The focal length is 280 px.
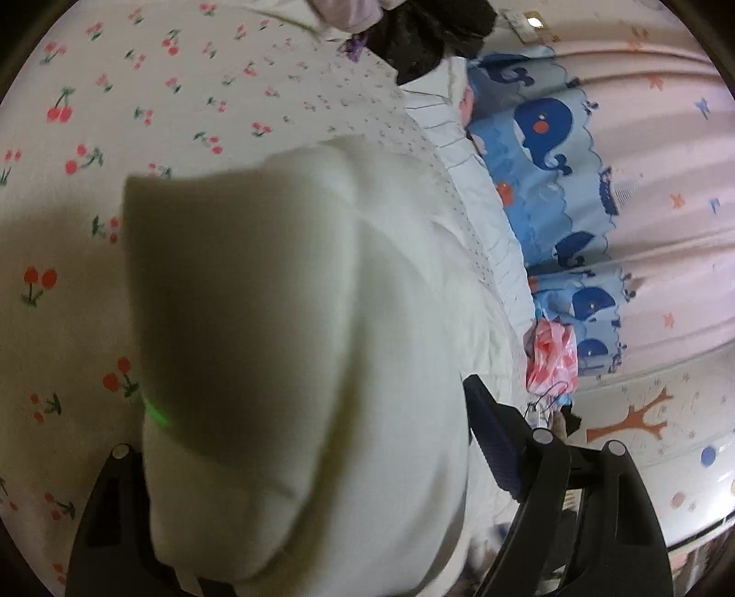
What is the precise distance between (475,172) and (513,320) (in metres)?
0.439

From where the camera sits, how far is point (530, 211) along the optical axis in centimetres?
85.2

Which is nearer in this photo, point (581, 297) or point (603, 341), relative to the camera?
point (581, 297)

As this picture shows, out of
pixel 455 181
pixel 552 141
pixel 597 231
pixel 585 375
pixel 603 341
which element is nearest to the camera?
pixel 455 181

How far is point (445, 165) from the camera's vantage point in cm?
52.1

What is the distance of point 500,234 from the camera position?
70.9 cm

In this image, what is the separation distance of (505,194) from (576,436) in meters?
1.462

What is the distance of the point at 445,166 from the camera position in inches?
20.44

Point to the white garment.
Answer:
(285,321)

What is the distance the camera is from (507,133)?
0.692 metres

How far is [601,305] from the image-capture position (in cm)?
85.3

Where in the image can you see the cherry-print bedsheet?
[92,137]

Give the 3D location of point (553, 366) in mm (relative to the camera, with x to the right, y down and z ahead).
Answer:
(626, 204, 795)

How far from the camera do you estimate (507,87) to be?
0.625 meters

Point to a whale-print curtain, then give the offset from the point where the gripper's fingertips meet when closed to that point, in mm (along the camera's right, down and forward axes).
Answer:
[551, 137], offset (596, -587, 520)

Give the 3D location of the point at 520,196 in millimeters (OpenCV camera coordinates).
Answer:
(529, -383, 828)

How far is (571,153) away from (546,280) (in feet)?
1.624

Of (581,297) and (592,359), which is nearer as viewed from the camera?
(581,297)

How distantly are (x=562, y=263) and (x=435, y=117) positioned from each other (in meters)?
0.852

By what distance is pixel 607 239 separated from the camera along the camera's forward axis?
84.5 cm
